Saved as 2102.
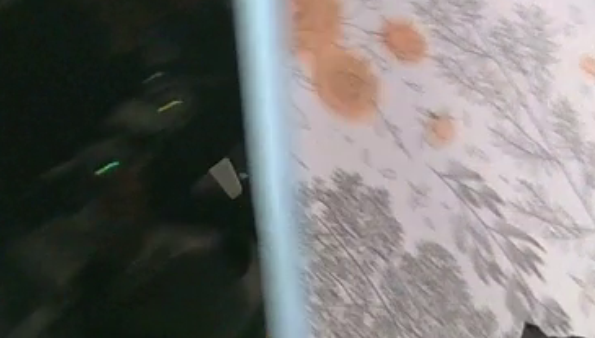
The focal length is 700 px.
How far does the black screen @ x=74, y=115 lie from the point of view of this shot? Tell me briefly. 11 centimetres.
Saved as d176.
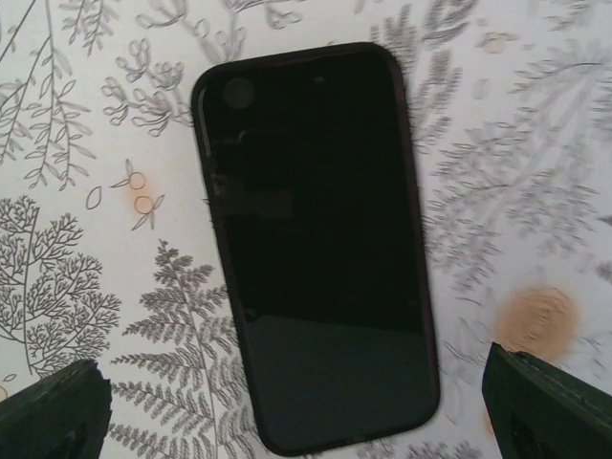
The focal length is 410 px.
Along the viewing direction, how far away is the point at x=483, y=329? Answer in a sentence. The point at x=483, y=329 sits about 18 centimetres away.
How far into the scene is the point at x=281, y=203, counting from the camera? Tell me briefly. Depth: 15 centimetres.
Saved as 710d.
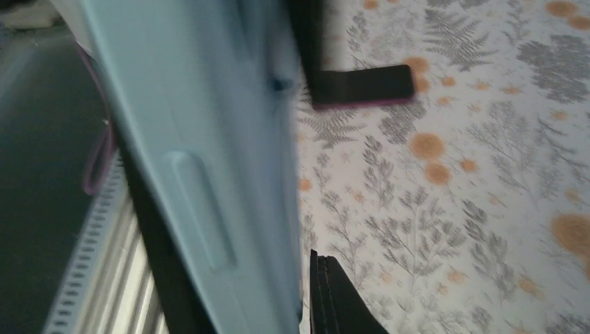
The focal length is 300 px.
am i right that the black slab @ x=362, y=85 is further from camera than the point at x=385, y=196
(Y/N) Y
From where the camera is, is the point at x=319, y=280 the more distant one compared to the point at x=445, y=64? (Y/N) N
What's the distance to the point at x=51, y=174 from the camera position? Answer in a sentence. That's 49 centimetres.
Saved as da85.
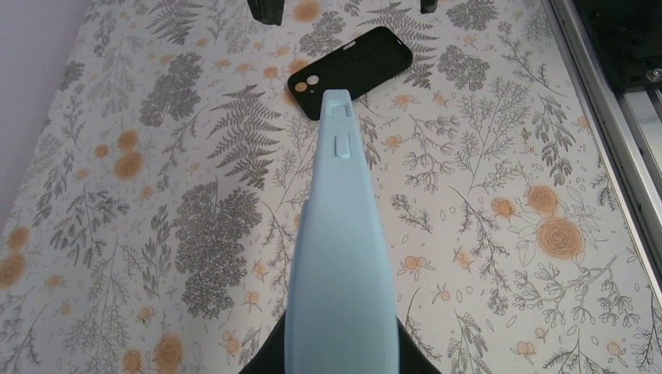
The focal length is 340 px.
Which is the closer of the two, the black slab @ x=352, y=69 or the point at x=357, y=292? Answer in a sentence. The point at x=357, y=292 is nearer.
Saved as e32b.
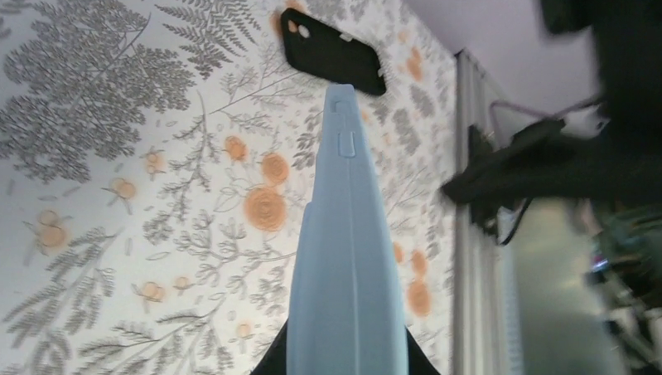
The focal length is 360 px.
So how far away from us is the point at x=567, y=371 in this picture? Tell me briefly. Looks like 57 centimetres.
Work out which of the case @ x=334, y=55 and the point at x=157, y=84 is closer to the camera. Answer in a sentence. The point at x=157, y=84 is the nearer one.
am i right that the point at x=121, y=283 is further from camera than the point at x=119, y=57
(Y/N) N
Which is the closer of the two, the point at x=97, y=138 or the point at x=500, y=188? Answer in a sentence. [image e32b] It's the point at x=500, y=188.
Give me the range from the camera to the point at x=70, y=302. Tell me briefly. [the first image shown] Around 12 centimetres.
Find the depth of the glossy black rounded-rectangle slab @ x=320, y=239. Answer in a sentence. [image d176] I'd say 16 centimetres.
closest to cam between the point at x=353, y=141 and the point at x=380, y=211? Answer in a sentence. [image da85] It looks like the point at x=353, y=141 is nearer.
